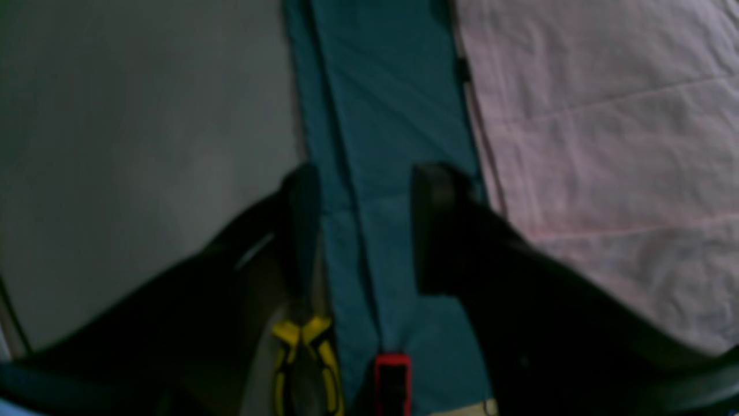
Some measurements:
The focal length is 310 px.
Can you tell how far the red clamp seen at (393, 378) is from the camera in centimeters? 24.5 cm
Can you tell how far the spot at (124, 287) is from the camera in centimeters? 25.8 cm
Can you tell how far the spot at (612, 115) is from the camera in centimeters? 25.6 cm
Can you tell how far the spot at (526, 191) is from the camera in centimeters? 25.5 cm
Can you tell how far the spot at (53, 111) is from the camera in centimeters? 25.9 cm
